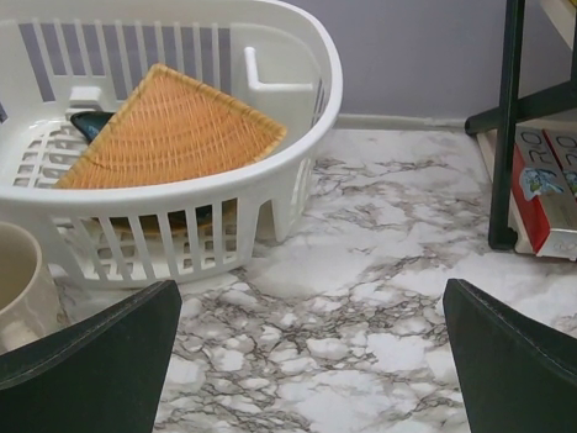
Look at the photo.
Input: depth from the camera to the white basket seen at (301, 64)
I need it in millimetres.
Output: 580 millimetres.
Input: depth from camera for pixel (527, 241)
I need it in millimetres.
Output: 520 millimetres.
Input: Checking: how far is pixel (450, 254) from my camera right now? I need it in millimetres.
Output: 540 millimetres.
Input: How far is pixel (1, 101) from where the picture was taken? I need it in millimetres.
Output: 593 millimetres.
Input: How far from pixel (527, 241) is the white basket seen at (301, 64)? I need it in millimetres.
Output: 332 millimetres.
